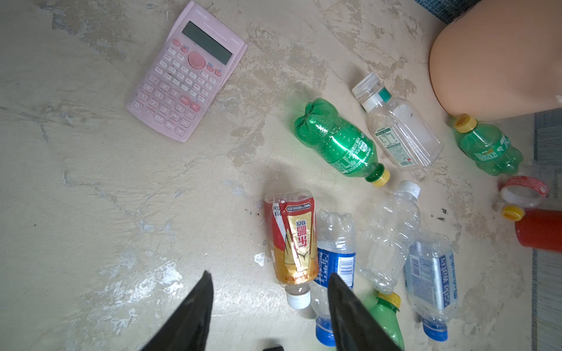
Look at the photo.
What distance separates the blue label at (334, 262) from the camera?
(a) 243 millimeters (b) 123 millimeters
a
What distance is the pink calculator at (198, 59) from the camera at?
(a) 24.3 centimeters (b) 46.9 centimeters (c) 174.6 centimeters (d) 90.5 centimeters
a
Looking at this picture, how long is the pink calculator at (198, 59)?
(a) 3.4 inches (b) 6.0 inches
b
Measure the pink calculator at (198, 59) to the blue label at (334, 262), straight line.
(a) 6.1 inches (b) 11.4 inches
b
